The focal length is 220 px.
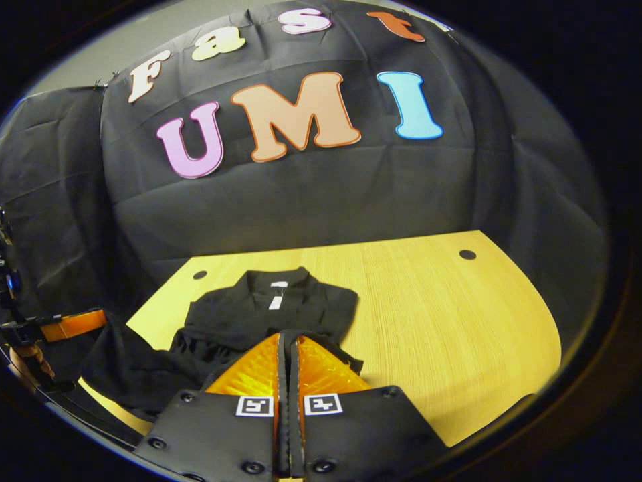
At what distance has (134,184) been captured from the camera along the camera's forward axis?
0.702 metres

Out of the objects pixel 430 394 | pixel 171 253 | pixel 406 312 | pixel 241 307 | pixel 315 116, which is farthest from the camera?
pixel 171 253

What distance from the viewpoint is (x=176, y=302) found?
531 mm

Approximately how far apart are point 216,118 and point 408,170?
2.174ft

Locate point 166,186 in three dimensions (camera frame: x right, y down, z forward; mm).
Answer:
(-603, -274, 710)

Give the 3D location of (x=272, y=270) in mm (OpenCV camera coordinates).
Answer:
(-147, 102, 657)

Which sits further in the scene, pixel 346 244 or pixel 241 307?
pixel 346 244

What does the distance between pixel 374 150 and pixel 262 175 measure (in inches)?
14.59

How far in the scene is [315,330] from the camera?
39.0cm

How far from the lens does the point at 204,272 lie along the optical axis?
0.704 metres

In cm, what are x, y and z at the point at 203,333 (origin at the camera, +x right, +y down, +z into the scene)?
(-23.9, 21.8, 37.3)

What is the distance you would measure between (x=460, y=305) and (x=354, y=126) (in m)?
0.610

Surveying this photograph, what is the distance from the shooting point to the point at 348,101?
0.555 metres

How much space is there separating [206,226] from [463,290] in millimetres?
888

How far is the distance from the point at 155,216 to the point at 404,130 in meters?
1.047

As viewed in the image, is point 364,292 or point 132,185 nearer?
point 364,292

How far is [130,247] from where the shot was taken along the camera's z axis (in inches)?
33.51

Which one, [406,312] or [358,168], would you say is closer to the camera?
[406,312]

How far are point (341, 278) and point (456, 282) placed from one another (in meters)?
0.306

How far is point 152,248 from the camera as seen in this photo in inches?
33.56

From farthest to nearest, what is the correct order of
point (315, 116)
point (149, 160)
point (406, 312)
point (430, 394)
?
1. point (149, 160)
2. point (315, 116)
3. point (406, 312)
4. point (430, 394)

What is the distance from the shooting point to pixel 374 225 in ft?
2.418

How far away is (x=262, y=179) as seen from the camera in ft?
2.274
